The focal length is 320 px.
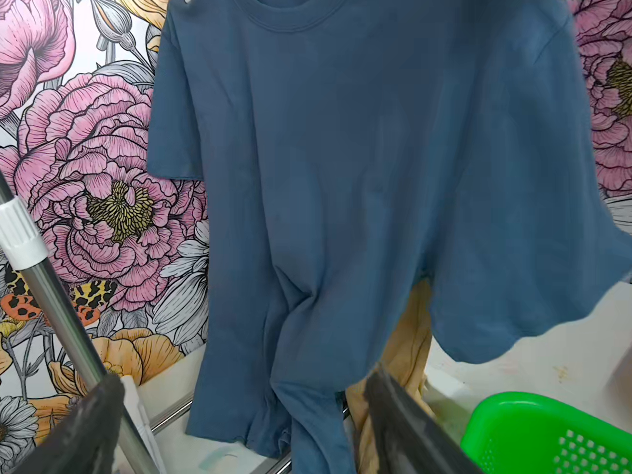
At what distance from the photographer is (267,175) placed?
0.383 m

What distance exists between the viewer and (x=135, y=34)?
402 mm

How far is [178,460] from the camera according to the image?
0.456 metres

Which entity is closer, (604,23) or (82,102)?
(82,102)

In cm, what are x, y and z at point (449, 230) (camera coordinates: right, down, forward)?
(10.1, -0.6, 28.5)

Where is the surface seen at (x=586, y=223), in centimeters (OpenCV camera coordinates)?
(16.4, -1.0, 24.2)

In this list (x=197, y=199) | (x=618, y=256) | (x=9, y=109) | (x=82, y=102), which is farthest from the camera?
(x=197, y=199)

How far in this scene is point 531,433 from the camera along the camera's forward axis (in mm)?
415

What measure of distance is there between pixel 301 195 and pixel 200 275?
1.052ft

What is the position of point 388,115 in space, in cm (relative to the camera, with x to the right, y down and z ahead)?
(5.7, -9.7, 28.4)

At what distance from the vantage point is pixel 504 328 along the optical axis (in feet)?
0.951

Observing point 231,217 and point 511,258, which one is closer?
point 511,258

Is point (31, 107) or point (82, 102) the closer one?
point (31, 107)

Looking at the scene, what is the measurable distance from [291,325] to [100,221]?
32.0 centimetres

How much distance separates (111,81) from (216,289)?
1.096 ft

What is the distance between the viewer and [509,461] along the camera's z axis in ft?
1.386

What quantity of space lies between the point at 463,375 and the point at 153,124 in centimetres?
57.9

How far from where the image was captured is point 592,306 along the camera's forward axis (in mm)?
263

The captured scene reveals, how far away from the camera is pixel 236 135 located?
0.408 m

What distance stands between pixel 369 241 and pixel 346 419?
11.13 inches

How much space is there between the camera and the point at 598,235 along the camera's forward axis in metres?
0.254

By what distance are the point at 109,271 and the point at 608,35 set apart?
86.8 cm

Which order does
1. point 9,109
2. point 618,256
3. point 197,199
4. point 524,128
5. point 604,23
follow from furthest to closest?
point 604,23
point 197,199
point 9,109
point 618,256
point 524,128
